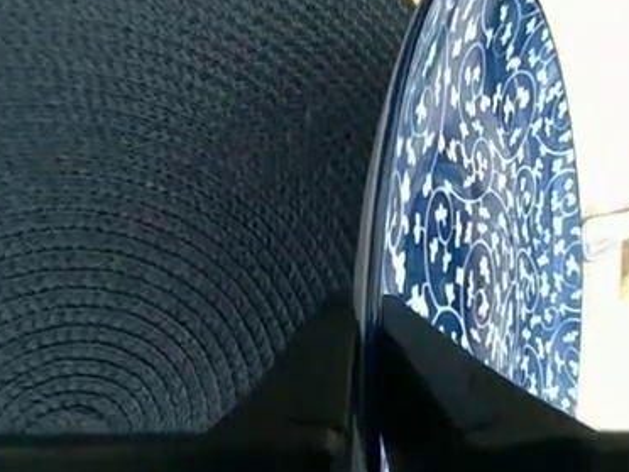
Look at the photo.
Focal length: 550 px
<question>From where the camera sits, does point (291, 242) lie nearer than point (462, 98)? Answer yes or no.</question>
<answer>No</answer>
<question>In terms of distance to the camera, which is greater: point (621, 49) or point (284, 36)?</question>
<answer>point (621, 49)</answer>
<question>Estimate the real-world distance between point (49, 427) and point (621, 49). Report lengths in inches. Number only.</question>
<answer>11.4</answer>
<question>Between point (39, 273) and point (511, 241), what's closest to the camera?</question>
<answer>point (39, 273)</answer>
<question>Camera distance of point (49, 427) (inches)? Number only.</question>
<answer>6.0</answer>
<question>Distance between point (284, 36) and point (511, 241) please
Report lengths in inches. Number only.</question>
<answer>3.8</answer>
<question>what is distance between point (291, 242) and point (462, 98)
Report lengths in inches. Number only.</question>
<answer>2.8</answer>
